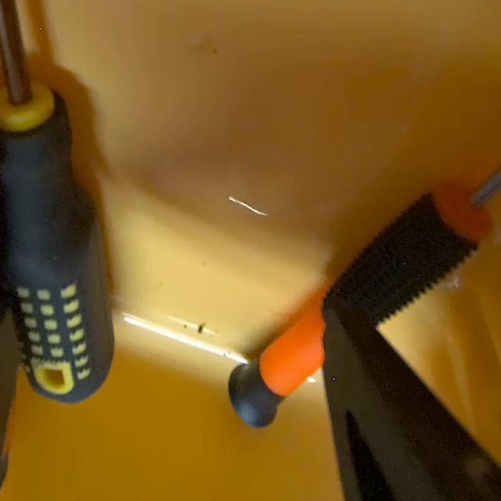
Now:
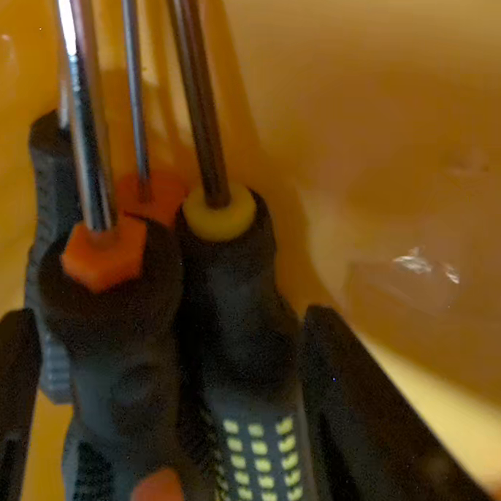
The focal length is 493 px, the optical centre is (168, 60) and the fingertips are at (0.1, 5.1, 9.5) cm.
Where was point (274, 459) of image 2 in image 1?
[60, 319]
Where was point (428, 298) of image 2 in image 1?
[195, 166]
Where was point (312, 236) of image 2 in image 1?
[101, 125]
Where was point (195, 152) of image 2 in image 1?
out of view
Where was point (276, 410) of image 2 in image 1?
[61, 278]
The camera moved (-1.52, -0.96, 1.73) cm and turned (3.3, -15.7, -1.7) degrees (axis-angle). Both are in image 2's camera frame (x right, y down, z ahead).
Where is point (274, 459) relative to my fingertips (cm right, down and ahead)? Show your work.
In image 1: (60, 319)
Lens distortion: small
Corrected for the turn = (60, 319) rotated by (-3.3, 15.7, 1.7) degrees = (187, 348)
Disparity in y = 348 - 459 = -111 px
Pixels from centre = 348 - 60 = 288 px
Depth = (focal length * move down - pixels from centre * move ahead) / disparity = (493 * (-0.96) - 288 * 1.73) / (-111) = (-473.28 - 498.24) / (-111) = -971.52 / (-111) = 8.8 cm
Right of the camera: about 1.9 cm
Down from the camera: about 6.6 cm
From the fingertips = (right, down, depth) - fingertips = (1.9, 6.6, 8.8) - (0.1, 5.1, 9.5) = (1.8, 1.5, -0.7) cm
Between the fingers? maybe
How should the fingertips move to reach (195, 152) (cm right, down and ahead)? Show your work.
In image 1: out of view, so can't triangulate
Depth by eye: about 9.6 cm
Right of the camera = (x - centre x) * depth / focal length = (195 - 168) * 9.6 / 493 = 0.5 cm
Down from the camera = (y - centre y) * depth / focal length = (152 - 60) * 9.6 / 493 = 1.8 cm
From the fingertips = (right, down, depth) - fingertips = (0.5, 1.8, 9.6) - (0.1, 5.1, 9.5) = (0.4, -3.3, 0.1) cm
Between the fingers? no
